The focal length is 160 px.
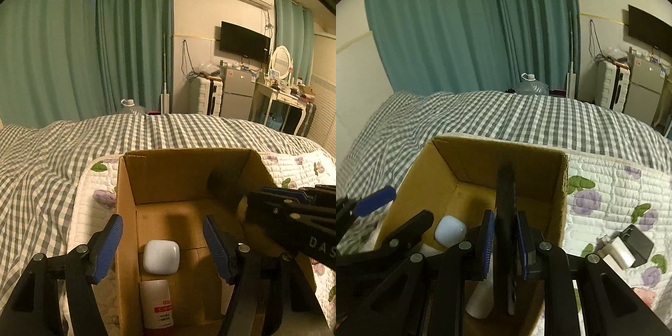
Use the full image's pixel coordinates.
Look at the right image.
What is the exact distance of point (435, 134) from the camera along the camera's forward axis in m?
0.343

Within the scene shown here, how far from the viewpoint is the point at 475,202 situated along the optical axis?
0.853 feet

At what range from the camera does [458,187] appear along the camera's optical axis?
0.283m

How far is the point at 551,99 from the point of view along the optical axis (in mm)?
392

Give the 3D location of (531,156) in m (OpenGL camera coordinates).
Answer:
(0.031, 0.013, -0.179)

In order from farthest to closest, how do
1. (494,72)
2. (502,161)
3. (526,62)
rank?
(526,62) → (494,72) → (502,161)

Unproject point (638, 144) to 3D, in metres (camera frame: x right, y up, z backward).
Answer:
(0.295, 0.055, -0.255)

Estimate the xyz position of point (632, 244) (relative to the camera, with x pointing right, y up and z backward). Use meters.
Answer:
(0.193, -0.112, -0.159)

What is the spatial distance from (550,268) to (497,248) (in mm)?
53

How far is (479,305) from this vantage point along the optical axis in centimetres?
14.1

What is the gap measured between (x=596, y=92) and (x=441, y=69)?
1.623 m

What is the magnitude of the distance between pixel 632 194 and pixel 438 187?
322 mm

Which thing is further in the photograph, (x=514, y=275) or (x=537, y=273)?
(x=514, y=275)

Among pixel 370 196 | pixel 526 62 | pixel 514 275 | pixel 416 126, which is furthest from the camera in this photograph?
pixel 526 62

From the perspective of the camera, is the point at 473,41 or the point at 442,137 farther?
the point at 473,41

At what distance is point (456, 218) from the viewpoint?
229 mm

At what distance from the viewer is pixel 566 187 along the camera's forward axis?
135 mm

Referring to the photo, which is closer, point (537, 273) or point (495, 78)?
point (537, 273)

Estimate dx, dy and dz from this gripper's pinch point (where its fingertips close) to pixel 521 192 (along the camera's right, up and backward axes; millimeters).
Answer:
(26, 4, -115)

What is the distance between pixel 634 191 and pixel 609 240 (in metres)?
0.094

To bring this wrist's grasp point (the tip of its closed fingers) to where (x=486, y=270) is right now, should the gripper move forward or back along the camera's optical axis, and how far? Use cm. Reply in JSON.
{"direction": "back", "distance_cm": 6.1}

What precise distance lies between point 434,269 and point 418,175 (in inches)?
6.39

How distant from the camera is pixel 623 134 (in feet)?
0.911

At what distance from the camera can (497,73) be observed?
1.638 m

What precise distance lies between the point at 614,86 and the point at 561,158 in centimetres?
158.2

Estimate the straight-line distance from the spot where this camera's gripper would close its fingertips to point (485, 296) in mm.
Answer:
120

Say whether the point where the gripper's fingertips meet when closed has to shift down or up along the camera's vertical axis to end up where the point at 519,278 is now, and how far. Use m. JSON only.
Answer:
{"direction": "down", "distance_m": 0.101}
